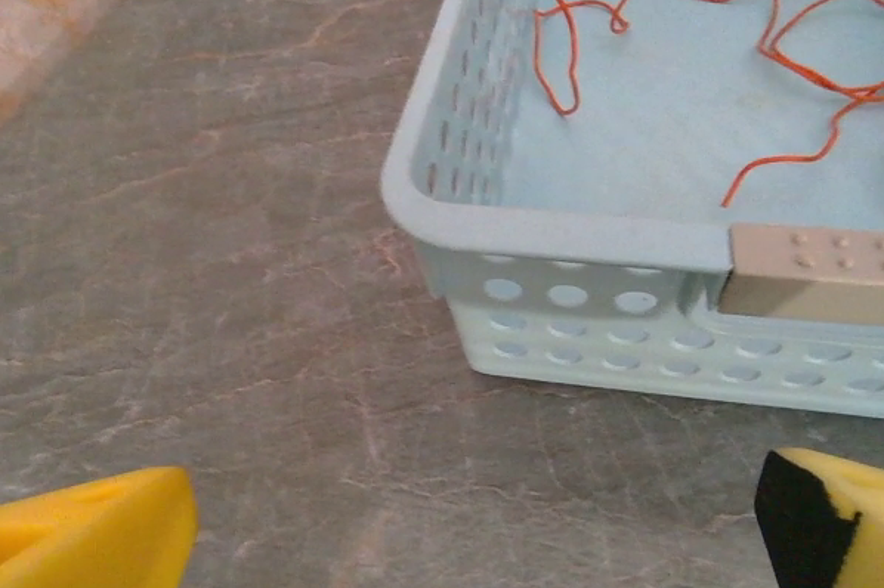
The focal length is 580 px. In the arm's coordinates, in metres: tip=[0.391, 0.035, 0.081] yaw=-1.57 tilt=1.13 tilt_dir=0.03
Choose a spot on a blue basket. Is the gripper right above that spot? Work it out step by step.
Blue basket: at (562, 302)
Where the gripper would land: (495, 571)
Gap right in the picture ≈ 0.019 m
Gap up in the picture ≈ 0.042 m
Picture right, in the arm's axes = (cos(yaw), sin(yaw)) = (cos(-1.57), sin(-1.57)) = (0.001, -1.000)
Picture up, in the arm's axes = (-sin(yaw), cos(yaw)) = (1.000, 0.001)
Move = gap right · picture right + gap up · picture up = 0.019 · (0.001, -1.000) + 0.042 · (1.000, 0.001) = (0.042, -0.019) m
New position = tip + move = (0.391, 0.035) + (0.042, -0.019) = (0.433, 0.016) m
Length of the move = √(0.042² + (-0.019)²) = 0.046 m
Lined up (within 0.02 m)? 0.046 ≥ 0.02, so no
